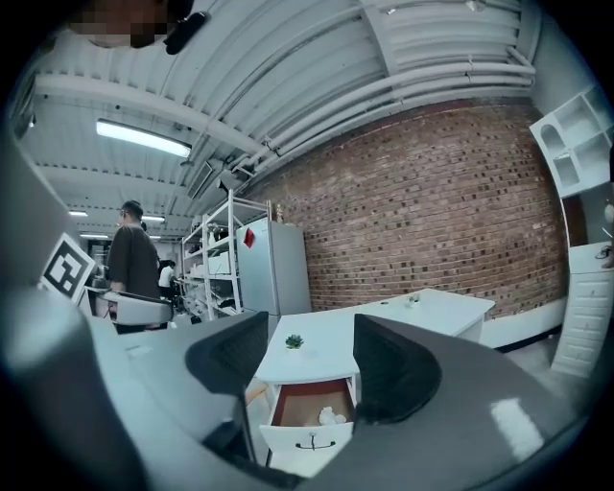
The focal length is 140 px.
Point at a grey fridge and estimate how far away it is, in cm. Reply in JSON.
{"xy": [273, 282], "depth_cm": 110.0}
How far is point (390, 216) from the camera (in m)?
1.131
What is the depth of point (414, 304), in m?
0.676
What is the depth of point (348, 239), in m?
1.339
